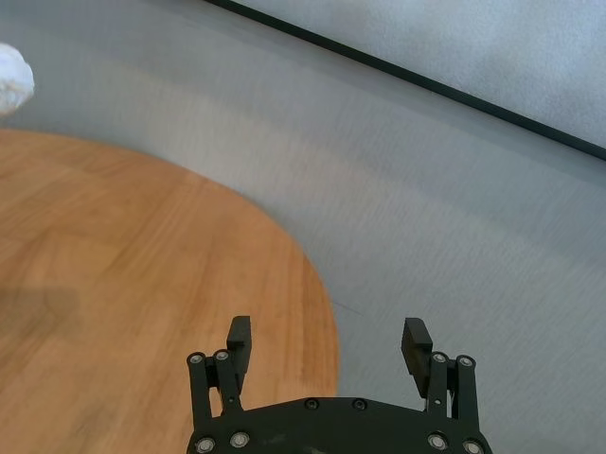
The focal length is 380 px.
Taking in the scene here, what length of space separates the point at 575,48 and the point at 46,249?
0.57 m

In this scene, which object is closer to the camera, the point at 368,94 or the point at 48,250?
the point at 48,250

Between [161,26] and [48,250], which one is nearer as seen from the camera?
[48,250]

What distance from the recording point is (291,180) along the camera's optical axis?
561mm

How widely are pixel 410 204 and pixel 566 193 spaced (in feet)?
0.63

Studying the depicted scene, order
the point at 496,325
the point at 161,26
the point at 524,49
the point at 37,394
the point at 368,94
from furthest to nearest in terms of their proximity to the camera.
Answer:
the point at 496,325 → the point at 161,26 → the point at 368,94 → the point at 524,49 → the point at 37,394

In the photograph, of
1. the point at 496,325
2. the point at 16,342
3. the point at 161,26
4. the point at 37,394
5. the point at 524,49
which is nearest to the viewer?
the point at 37,394

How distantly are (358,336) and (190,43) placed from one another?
20.66 inches

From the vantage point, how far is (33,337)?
0.27m

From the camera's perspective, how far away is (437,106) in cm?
46.9

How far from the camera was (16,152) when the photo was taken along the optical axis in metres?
0.47

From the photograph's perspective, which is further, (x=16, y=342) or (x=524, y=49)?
(x=524, y=49)

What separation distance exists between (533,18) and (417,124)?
15.9 cm

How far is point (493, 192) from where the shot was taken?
49.2 centimetres

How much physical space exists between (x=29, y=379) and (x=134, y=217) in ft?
0.75

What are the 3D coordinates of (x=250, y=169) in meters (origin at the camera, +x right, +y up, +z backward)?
(-0.080, 0.091, -0.571)

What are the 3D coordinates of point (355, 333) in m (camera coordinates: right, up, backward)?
(0.090, -0.178, -0.638)

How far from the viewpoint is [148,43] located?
1.752 ft

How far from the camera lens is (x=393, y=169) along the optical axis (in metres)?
0.52

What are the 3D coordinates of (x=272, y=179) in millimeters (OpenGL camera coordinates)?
(-47, 76, -568)

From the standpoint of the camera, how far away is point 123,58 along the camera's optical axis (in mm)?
552

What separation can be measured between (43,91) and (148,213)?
1.161ft

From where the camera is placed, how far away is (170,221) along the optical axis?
456 mm
